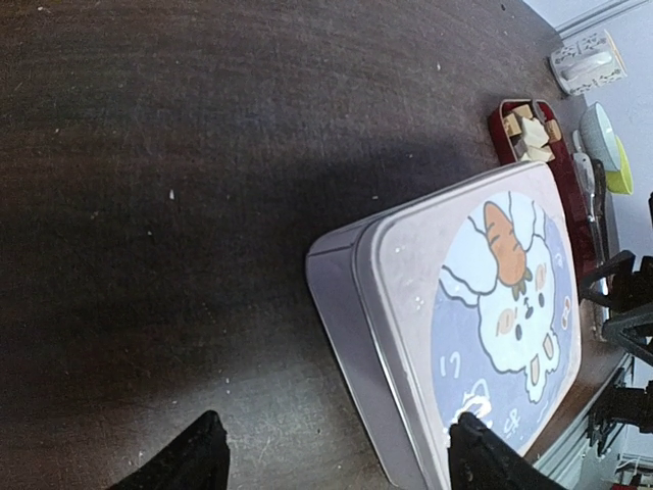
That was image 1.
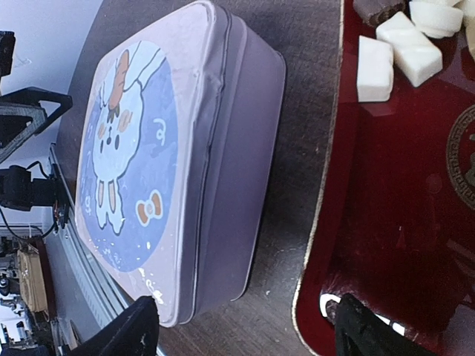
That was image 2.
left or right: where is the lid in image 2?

Left.

